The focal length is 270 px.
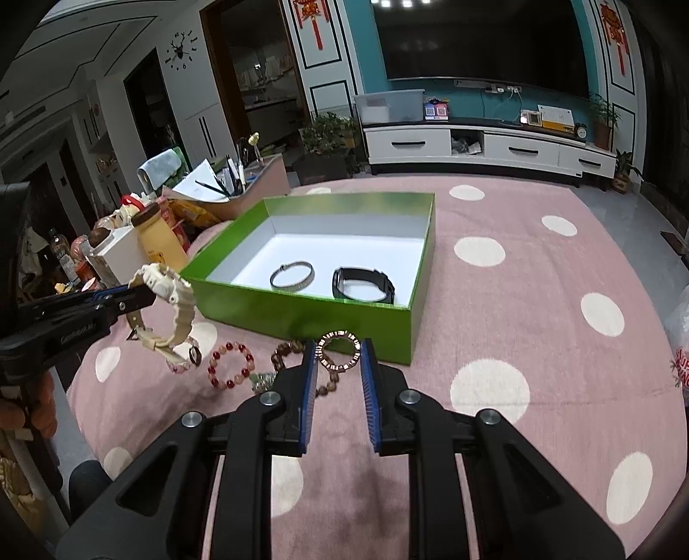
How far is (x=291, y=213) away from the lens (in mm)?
413

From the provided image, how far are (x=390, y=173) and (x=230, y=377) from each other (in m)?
1.881

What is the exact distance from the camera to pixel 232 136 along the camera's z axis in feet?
7.491

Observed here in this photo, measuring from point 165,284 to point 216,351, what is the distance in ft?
0.459

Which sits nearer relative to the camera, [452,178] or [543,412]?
[543,412]

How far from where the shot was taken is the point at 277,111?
3.047 meters

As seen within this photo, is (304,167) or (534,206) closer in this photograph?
(534,206)

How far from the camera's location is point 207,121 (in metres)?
2.201

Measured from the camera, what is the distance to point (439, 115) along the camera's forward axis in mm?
1484

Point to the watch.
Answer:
[166,302]

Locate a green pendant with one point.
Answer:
[263,381]

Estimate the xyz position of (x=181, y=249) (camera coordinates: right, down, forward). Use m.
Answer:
(-0.303, -0.058, 0.438)

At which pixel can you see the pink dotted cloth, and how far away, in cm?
(538, 302), 23.4 cm

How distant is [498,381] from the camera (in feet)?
0.607

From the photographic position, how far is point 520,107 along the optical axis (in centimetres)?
133.0

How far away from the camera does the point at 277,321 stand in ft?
0.812

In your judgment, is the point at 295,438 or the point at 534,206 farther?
the point at 534,206

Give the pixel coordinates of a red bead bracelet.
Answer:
(231,364)

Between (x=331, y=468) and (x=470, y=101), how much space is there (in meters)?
2.222

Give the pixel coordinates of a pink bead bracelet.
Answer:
(177,368)

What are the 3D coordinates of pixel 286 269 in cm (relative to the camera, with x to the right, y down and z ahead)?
(-7.6, -1.4, 36.6)

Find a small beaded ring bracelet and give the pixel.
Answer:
(338,351)

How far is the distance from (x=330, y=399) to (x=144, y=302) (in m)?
0.176
